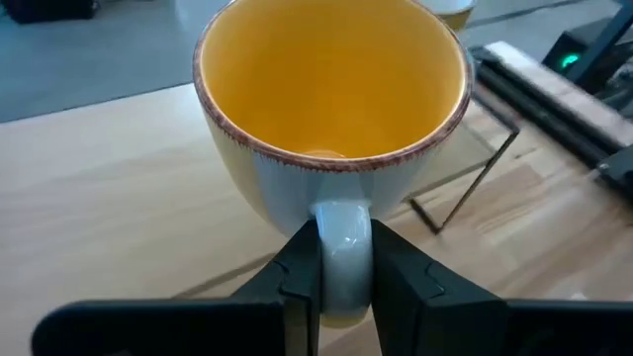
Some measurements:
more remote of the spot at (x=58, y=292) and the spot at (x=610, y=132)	the spot at (x=610, y=132)
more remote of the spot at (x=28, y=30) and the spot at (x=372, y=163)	the spot at (x=28, y=30)
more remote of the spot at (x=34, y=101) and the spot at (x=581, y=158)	the spot at (x=34, y=101)
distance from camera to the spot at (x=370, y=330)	13 inches
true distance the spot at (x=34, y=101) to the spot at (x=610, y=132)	92 inches
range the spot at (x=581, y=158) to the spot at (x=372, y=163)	24 inches
